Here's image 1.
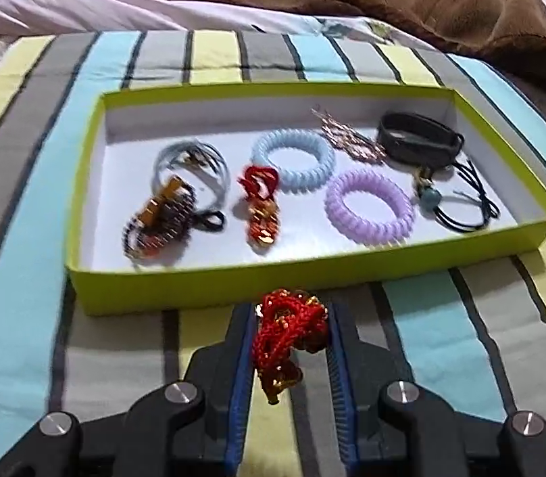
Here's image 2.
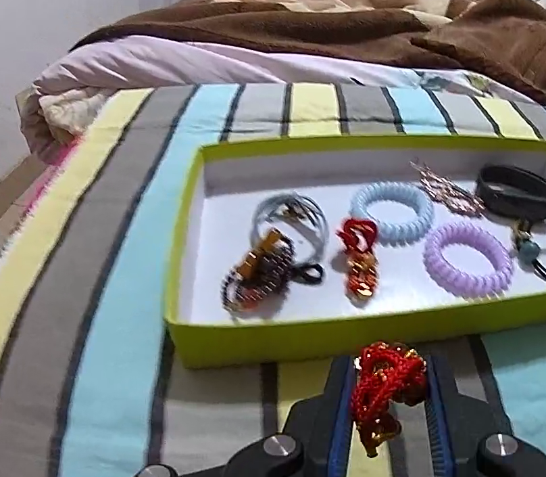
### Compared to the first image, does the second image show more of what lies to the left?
yes

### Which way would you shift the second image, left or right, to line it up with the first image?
left

